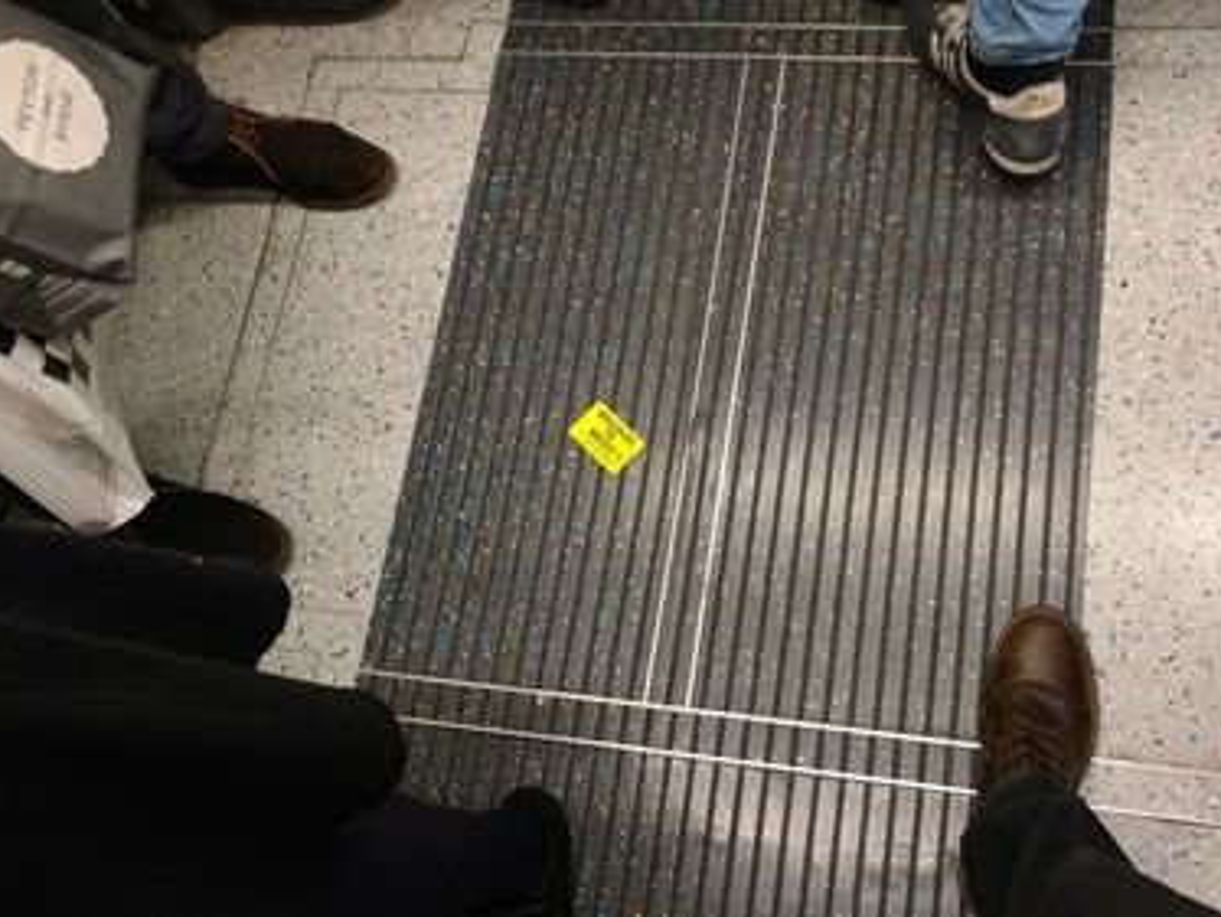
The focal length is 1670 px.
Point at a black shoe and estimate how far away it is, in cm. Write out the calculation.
Location: (295, 161)
Edges: (171, 168), (396, 171)
Span in pixels = √((396 - 171)² + (171 - 168)²) = 225 px
Real span ≈ 23.1 cm
Depth = focal length × real span / span in pixels = 1670 × 23.1 / 225 = 171.5 cm
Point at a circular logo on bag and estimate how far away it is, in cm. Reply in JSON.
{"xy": [44, 109], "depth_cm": 128.6}
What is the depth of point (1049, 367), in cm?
155.4
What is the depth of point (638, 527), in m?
1.575
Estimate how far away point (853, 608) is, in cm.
151.5
